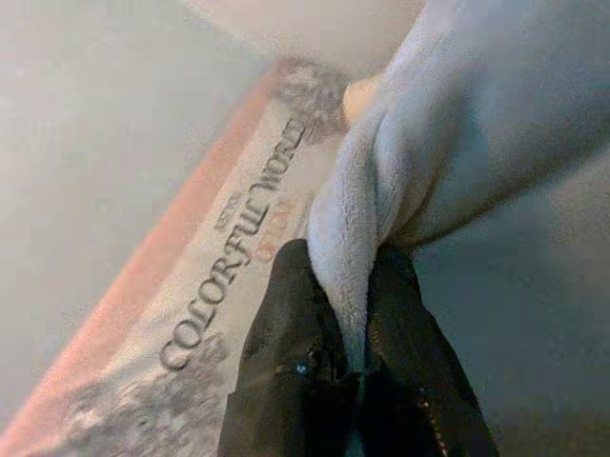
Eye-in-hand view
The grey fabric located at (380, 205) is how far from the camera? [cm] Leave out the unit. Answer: 7.6
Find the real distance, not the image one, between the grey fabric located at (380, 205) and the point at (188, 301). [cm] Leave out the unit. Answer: 72.5
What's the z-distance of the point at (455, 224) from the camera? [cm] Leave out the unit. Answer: 8.9
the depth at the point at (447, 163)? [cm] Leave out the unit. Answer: 7.9
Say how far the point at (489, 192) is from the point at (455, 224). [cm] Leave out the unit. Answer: 1.0
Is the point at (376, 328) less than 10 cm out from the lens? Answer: Yes.
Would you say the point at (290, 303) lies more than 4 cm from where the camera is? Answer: Yes.
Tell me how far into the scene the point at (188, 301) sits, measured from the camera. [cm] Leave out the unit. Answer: 74.4
